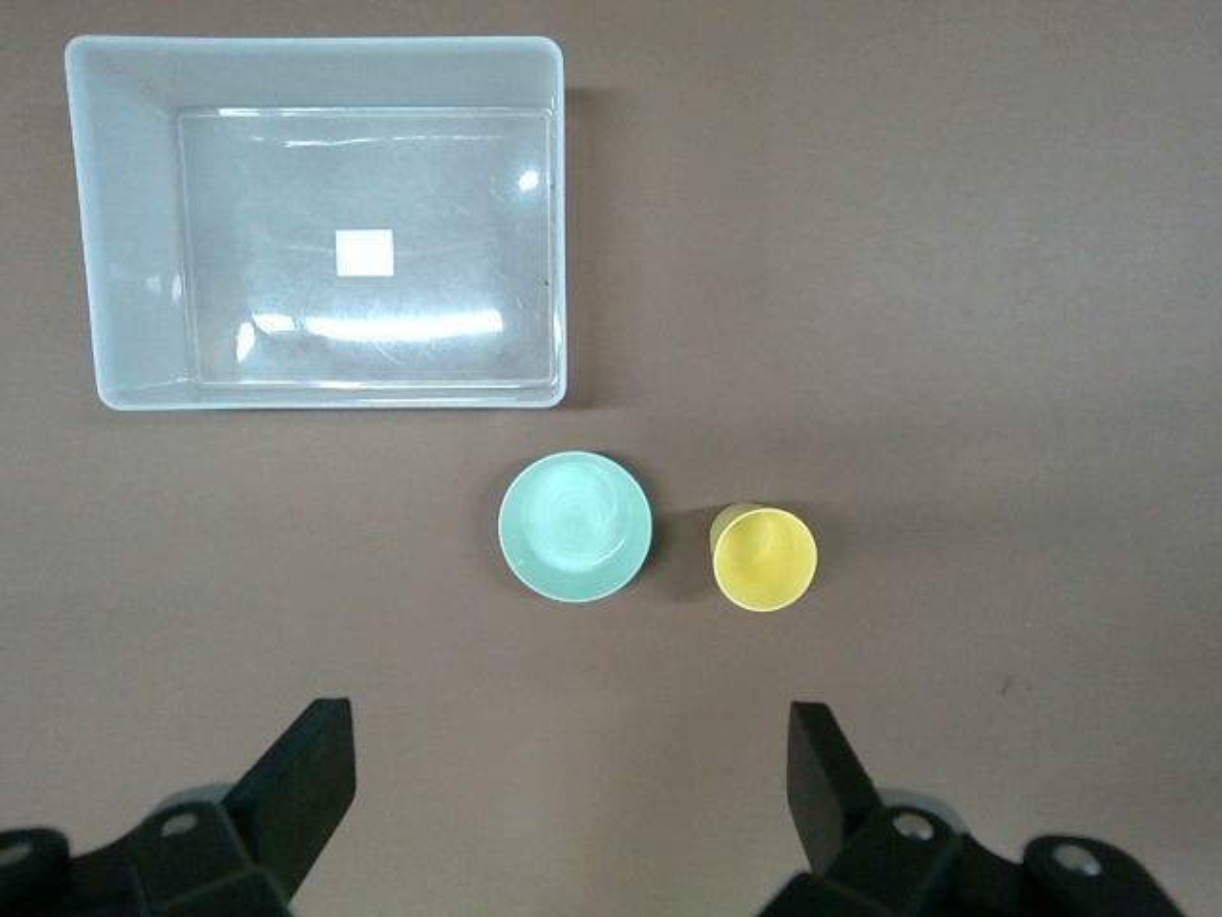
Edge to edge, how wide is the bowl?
4.9 inches wide.
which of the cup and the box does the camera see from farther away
The cup is deeper.
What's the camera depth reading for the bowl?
That's 24.4 inches.
